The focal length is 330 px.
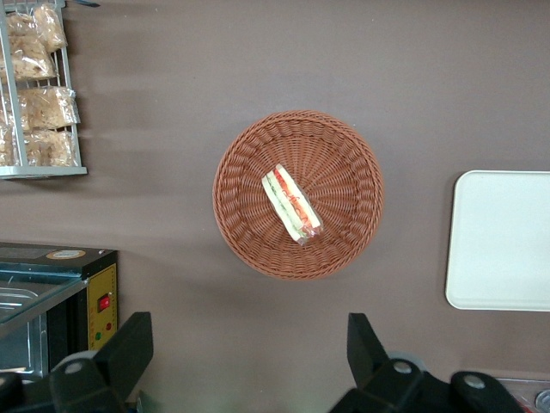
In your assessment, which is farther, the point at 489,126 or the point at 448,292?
the point at 448,292

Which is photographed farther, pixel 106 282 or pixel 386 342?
pixel 386 342

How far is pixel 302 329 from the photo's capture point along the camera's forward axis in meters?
0.663

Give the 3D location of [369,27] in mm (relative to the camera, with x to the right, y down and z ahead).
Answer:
(162, -323, 584)

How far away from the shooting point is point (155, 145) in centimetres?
62.5

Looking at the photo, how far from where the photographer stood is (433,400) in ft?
0.320

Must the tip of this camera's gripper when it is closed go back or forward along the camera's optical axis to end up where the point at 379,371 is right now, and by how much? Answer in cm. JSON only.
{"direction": "back", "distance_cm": 6.0}

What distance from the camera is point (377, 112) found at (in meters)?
0.602

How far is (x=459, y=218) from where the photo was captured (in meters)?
0.620

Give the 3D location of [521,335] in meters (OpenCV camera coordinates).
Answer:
(0.476, 0.244, 0.647)

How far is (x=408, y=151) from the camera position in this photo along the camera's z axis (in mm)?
610

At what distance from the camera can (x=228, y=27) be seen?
593 millimetres

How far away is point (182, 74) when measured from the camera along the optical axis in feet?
1.990

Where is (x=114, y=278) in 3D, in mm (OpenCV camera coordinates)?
(-314, 130, 641)

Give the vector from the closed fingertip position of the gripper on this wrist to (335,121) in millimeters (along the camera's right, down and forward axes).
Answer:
(109, -201, 390)

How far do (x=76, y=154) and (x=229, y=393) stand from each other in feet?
1.828

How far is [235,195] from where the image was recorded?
24.20 inches

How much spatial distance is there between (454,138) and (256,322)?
20.12 inches

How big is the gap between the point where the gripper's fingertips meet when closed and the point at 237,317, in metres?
0.530

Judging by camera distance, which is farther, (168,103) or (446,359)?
(446,359)

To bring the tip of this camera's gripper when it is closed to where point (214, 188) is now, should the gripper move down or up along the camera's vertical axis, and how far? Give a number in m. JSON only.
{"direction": "up", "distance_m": 0.092}

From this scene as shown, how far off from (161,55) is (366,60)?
0.371 m

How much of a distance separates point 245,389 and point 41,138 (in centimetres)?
61.5

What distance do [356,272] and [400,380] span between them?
56.2 cm

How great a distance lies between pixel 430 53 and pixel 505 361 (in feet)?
1.992
